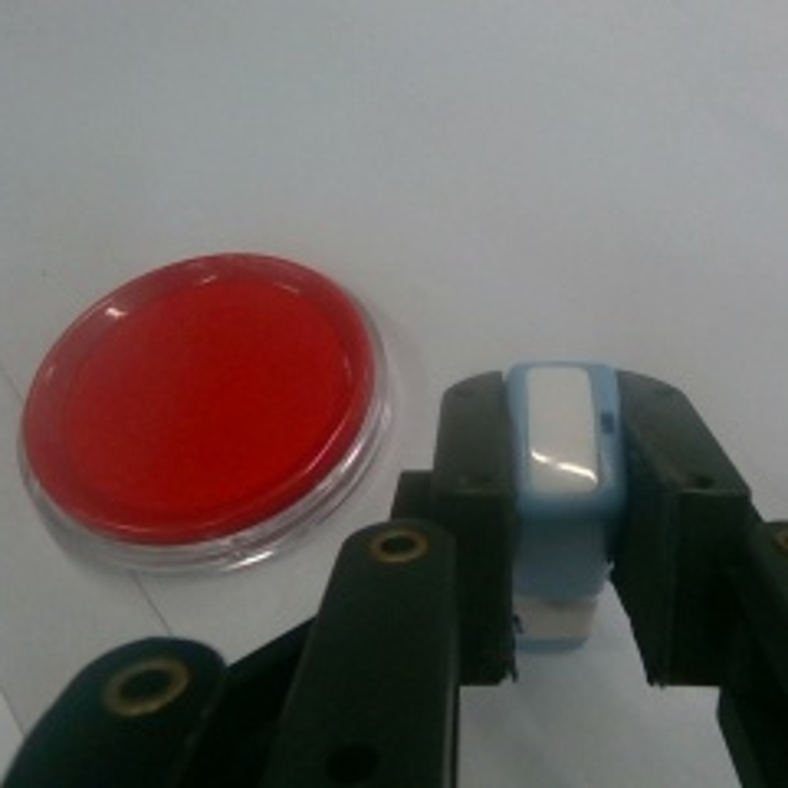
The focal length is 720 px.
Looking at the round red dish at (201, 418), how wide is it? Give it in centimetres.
7.8 centimetres

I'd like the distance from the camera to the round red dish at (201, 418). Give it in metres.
0.154 metres

